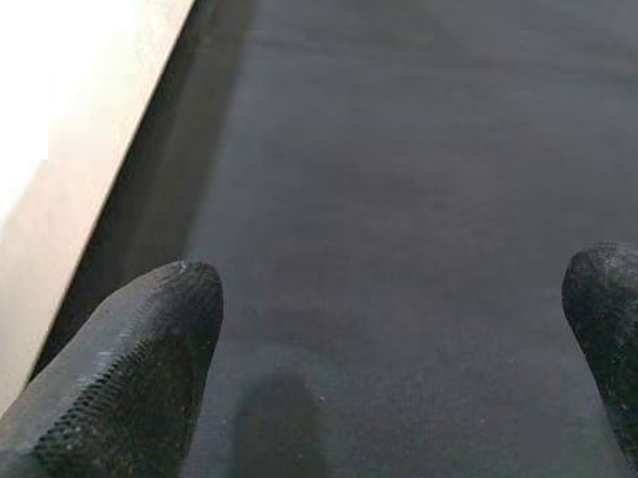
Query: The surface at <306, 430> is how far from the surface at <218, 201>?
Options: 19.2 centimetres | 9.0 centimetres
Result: 9.0 centimetres
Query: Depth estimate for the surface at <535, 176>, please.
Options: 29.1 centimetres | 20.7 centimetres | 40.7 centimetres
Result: 20.7 centimetres
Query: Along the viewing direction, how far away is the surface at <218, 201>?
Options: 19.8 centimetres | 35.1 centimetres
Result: 19.8 centimetres
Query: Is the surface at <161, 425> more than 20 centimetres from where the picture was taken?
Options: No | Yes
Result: No
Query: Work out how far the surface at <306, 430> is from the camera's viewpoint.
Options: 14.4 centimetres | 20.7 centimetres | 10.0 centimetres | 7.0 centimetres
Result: 14.4 centimetres
